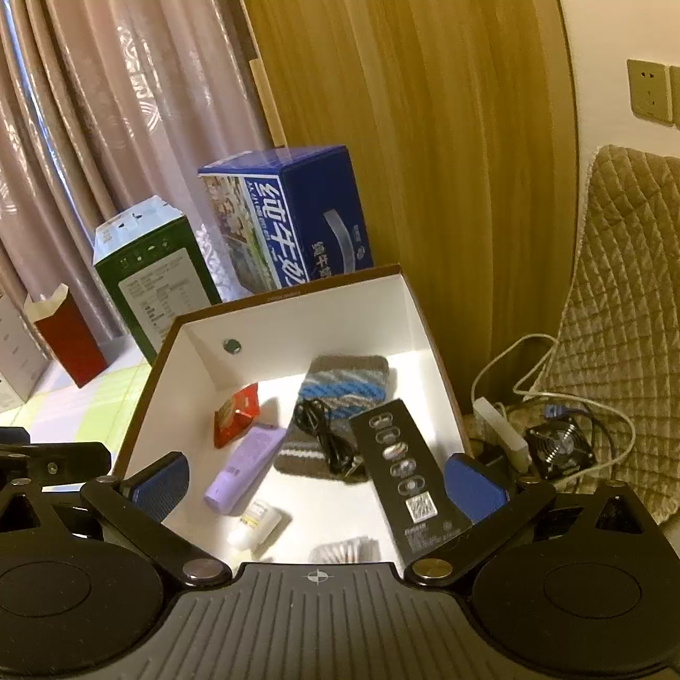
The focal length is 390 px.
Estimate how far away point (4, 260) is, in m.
1.213
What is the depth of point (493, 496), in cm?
9.4
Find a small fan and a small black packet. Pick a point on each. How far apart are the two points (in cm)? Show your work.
Small fan: pixel (560, 449), depth ≈ 58.5 cm
Small black packet: pixel (400, 463), depth ≈ 24.6 cm
Difference in the image plane ≈ 38.6 cm
Depth difference = 58.5 - 24.6 = 33.9 cm
Straight-line distance = sqrt(difference in the image plane^2 + depth difference^2) = sqrt(38.6^2 + 33.9^2) = 51.4 cm
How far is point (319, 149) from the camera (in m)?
0.382
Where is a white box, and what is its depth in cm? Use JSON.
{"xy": [363, 313], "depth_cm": 39.9}
